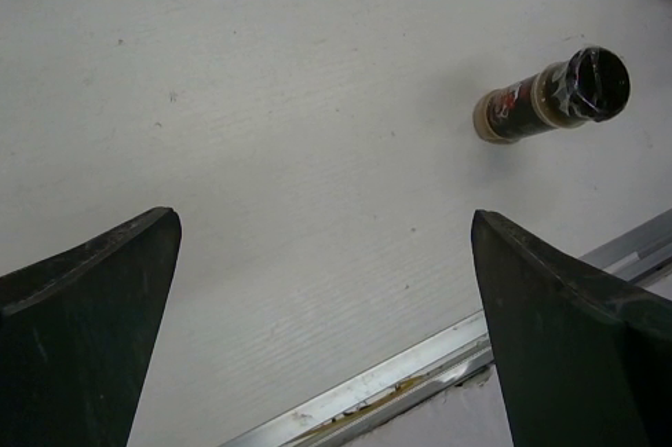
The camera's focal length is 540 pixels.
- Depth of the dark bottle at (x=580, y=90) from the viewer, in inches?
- Around 11.3 inches.
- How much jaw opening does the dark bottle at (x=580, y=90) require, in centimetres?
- The dark bottle at (x=580, y=90): about 3.5 centimetres.
